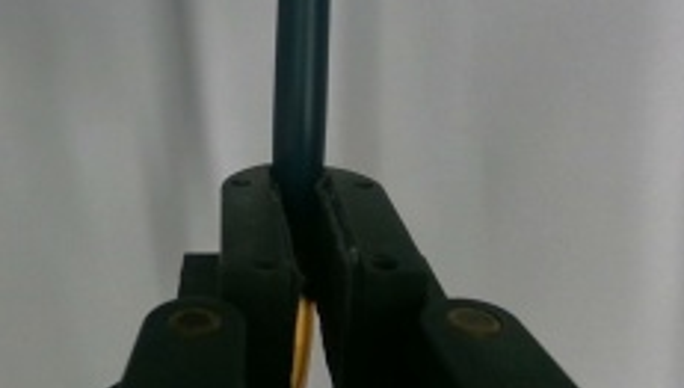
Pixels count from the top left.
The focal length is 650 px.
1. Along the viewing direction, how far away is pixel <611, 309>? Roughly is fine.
Approx. 18 cm
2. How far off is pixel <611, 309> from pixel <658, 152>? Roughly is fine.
Approx. 4 cm
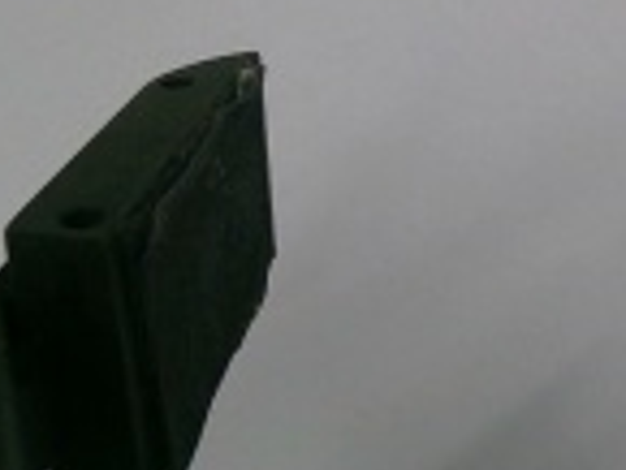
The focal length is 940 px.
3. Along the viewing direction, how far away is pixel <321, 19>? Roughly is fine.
Approx. 19 cm
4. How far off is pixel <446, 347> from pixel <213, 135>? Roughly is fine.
Approx. 7 cm
